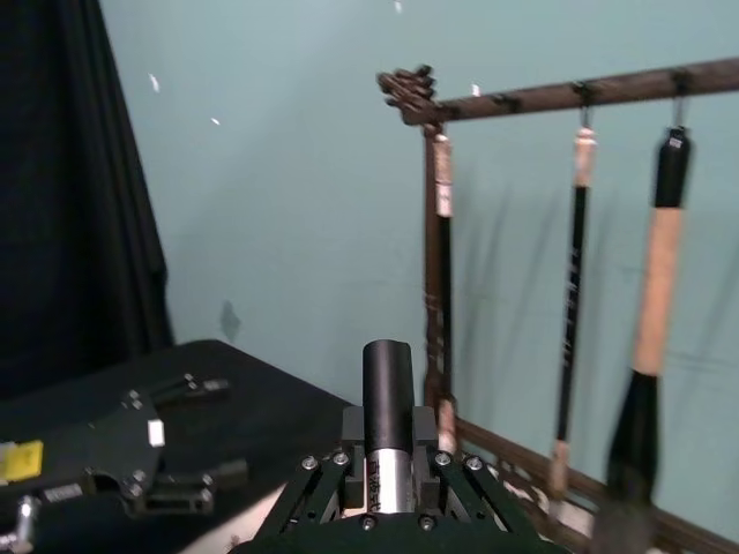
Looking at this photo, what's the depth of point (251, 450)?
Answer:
47.6 cm
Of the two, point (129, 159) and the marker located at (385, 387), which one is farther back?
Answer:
point (129, 159)
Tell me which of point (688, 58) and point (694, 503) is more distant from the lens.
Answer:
point (694, 503)
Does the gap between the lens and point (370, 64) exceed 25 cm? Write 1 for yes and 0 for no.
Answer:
1
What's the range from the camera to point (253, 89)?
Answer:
59.1 cm
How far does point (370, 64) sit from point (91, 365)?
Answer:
87.0 cm
